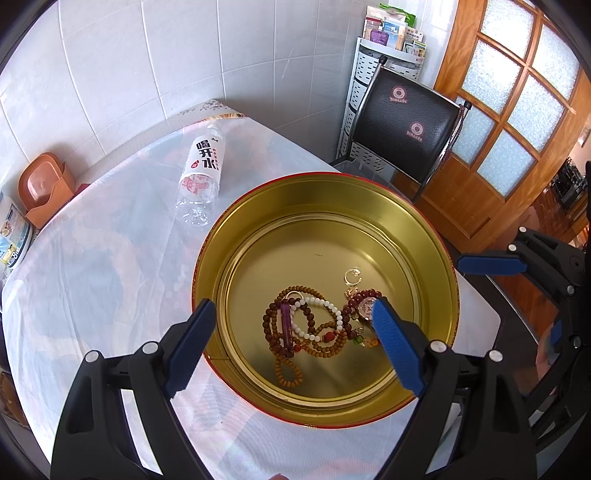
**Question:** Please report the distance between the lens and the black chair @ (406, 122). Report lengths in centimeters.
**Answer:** 64.3 cm

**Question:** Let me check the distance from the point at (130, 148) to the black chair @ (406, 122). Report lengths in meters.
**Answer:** 0.855 m

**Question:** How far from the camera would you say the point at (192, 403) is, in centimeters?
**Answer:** 19.0 cm

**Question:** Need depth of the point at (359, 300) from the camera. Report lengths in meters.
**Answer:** 0.252 m

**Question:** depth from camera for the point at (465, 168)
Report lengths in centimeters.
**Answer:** 88.0 cm

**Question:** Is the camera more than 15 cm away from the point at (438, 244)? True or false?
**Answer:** true

